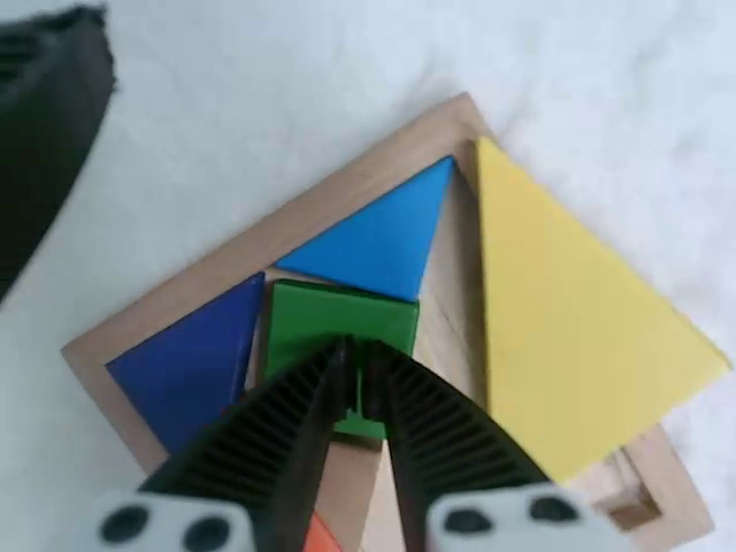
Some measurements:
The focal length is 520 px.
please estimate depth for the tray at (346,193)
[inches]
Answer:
4.9 in
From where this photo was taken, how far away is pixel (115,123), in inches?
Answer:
5.1 in
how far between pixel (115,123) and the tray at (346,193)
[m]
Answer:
0.061 m
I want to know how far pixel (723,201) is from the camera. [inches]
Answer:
4.7 in
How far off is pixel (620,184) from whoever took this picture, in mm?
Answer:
122 mm
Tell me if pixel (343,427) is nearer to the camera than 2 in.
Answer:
No
